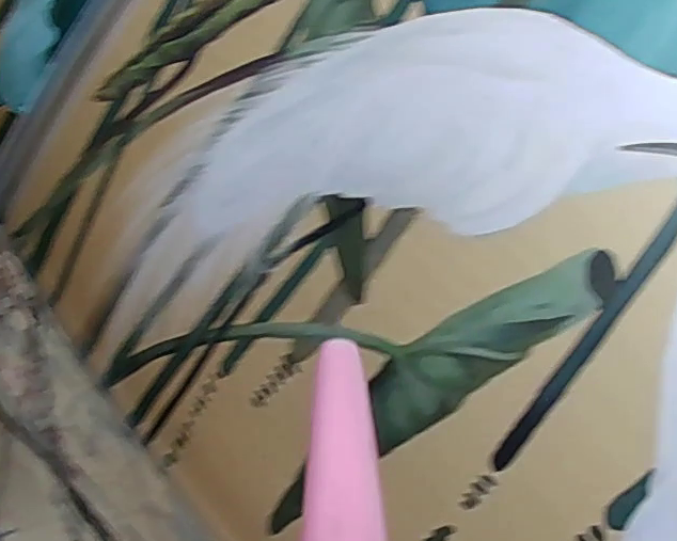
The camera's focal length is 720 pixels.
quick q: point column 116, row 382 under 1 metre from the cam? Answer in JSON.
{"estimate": true}
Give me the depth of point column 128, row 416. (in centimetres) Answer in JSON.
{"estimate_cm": 68.6}
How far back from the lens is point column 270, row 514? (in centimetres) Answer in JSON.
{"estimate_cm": 59.7}
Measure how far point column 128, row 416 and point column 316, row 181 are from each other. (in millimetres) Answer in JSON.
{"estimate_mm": 301}
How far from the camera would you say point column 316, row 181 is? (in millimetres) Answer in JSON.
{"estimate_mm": 605}
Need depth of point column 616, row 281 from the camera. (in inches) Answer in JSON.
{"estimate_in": 18.9}
